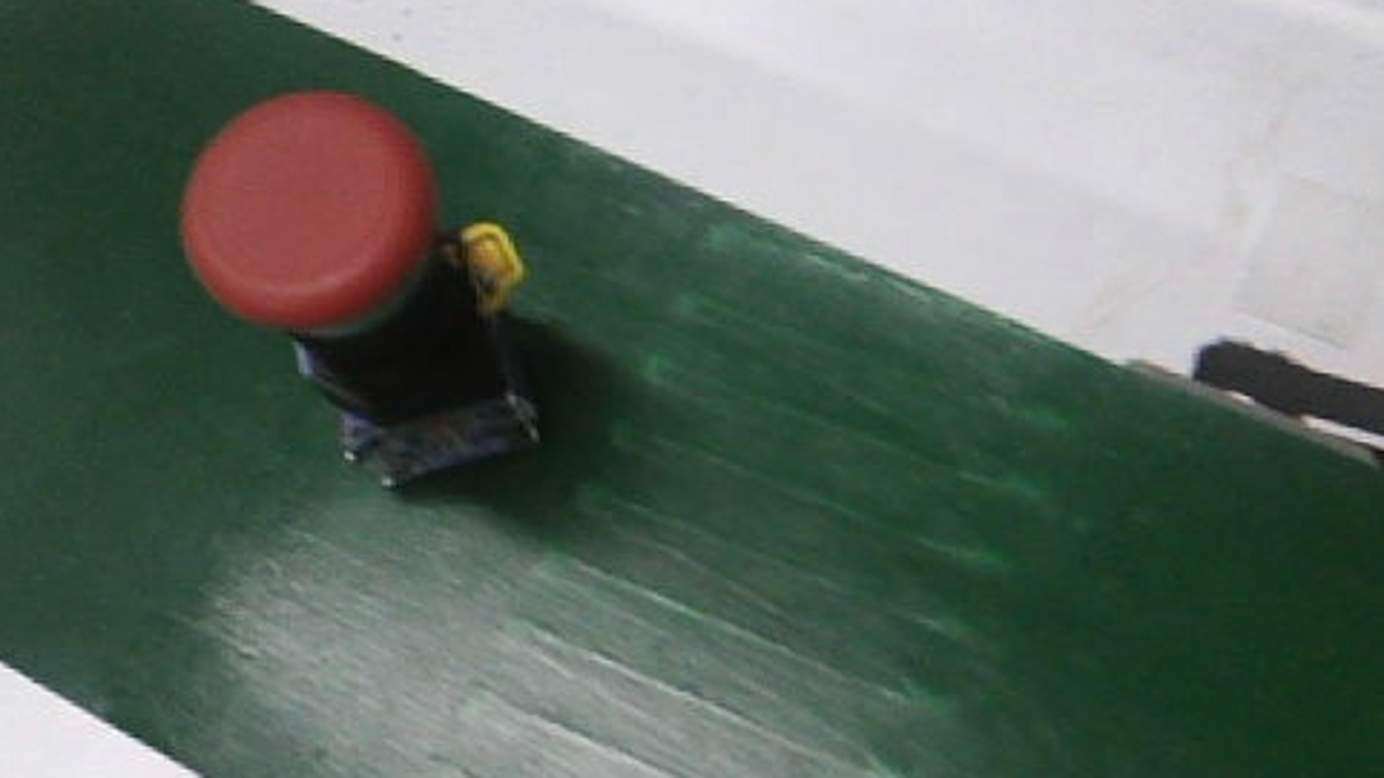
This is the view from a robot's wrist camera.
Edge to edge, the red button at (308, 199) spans 4 centimetres.
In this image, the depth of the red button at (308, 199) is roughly 20 centimetres.
